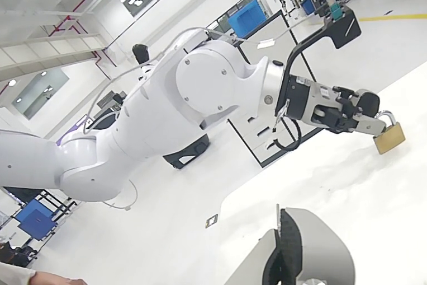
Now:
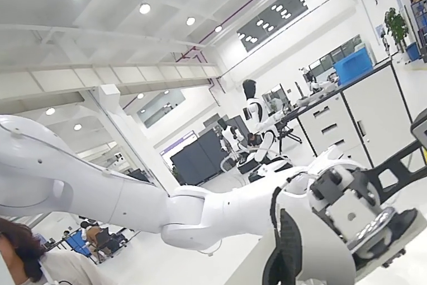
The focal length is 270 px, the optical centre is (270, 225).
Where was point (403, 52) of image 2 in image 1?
[299, 7]
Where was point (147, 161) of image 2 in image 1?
hidden
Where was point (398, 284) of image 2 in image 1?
[293, 189]
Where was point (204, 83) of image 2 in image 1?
[89, 57]
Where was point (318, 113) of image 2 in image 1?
hidden
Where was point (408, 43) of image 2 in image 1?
out of view
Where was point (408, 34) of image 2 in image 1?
out of view
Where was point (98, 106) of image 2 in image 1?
out of view
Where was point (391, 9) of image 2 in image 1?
out of view
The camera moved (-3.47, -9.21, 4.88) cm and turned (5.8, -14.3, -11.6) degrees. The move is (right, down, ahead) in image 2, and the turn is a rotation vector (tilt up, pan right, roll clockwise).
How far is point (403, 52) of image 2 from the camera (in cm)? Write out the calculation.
In image 1: (299, 7)
Lens distortion: too large to triangulate
Depth ≈ 542.2 cm
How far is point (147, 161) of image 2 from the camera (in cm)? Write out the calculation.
In image 1: hidden, so can't triangulate
Depth ≈ 492.5 cm
